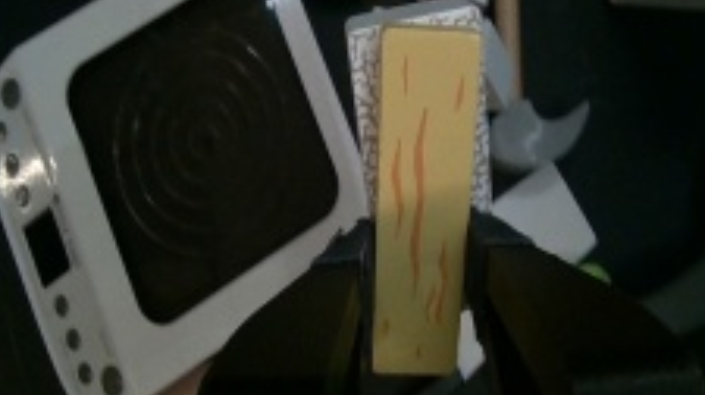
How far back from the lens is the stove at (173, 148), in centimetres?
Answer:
27.0 cm
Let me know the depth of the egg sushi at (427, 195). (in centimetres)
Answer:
12.5 cm
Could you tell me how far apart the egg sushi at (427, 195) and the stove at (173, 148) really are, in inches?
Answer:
7.7 in
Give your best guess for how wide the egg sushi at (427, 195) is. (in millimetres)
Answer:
24 mm
